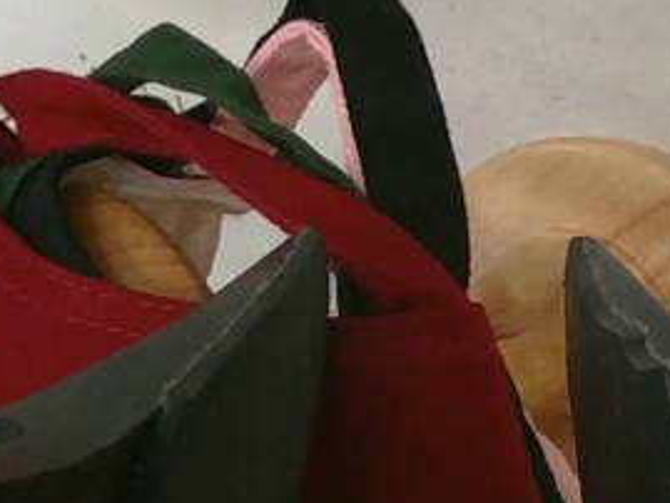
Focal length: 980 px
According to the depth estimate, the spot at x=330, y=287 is 14.9 cm from the camera.
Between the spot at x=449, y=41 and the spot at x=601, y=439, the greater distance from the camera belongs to the spot at x=449, y=41.
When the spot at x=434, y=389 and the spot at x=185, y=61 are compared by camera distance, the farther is the spot at x=185, y=61.
